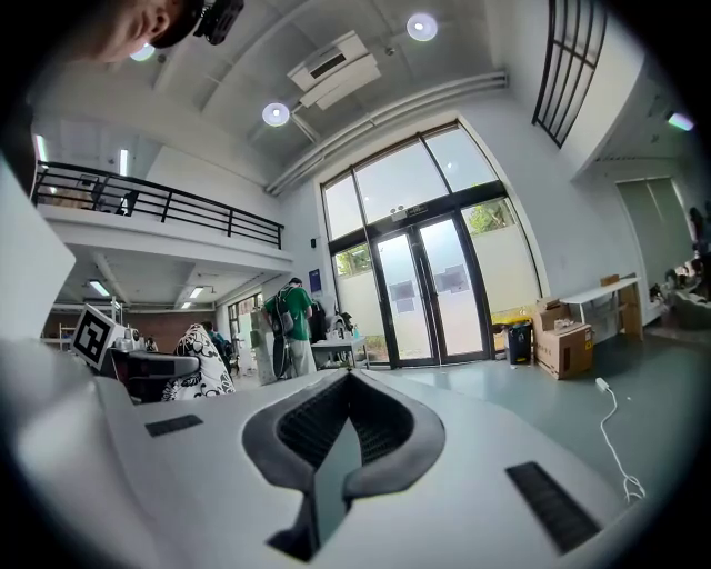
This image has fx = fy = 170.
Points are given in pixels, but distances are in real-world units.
Length of the straight line joining the spot at pixel 401,271 and the spot at pixel 483,378? Round it. Don't use digits.
Answer: one hundred ninety-four centimetres
Length of the straight line joining the spot at pixel 218,249 and the spot at pixel 413,316? Round it. Don't use digits.
Answer: three hundred forty-eight centimetres
Length of the straight line joining the spot at pixel 382,330 and the spot at pixel 426,358? Round it. Don't use digits.
Answer: eighty-five centimetres
Less than 70 centimetres from the camera: is that where the spot at pixel 483,378 is? (Y/N)
Answer: N
distance camera the spot at pixel 428,259
Round it. Don't use digits.
Answer: two hundred fifty-two centimetres
The spot at pixel 413,316 — depth? Round it. Don't use digits.
Answer: two hundred fifty-nine centimetres
Quick one: depth of the spot at pixel 426,358? Round it. Don't use digits.
Answer: two hundred forty-three centimetres
How far away does the spot at pixel 401,271 sit from the point where this was shot? Round it. Don't use digits.
Answer: two hundred seventy-three centimetres
